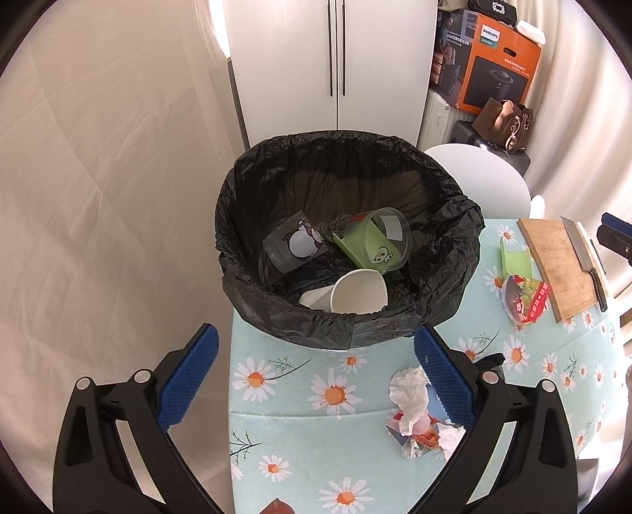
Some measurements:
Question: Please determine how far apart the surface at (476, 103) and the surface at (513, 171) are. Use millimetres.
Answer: 645

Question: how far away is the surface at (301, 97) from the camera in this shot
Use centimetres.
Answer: 103.0

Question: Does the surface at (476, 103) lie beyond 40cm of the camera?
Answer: Yep.

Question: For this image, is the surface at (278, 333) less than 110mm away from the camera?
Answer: Nope.

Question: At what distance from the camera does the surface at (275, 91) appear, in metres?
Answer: 0.992

